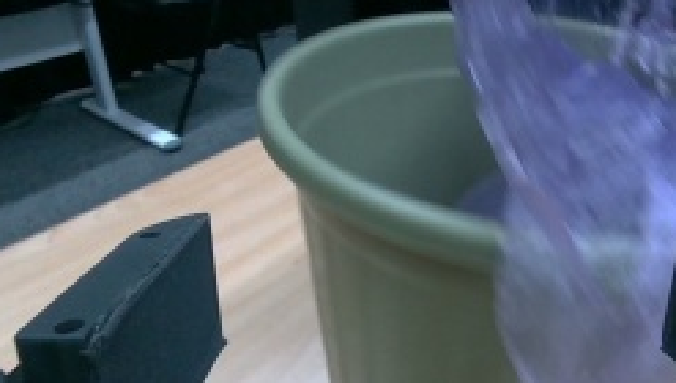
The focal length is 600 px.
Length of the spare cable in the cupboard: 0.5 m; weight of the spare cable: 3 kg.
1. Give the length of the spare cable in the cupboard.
The spare cable in the cupboard is 0.5 m long.
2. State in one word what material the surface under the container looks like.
Wood
3. Can you tell how far the spot at 151,102 is from the camera? Answer in feet. No need to be exact. Just the number.
7
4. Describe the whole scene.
A green, open-topped container stands on a wood-look surface, with crinkled, see-through purple plastic over its right side. Dark gripper parts show at the edges of the view. Behind are a grey carpeted floor and the metal leg of a piece of furniture.
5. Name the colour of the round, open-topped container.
The container is a muted olive green.
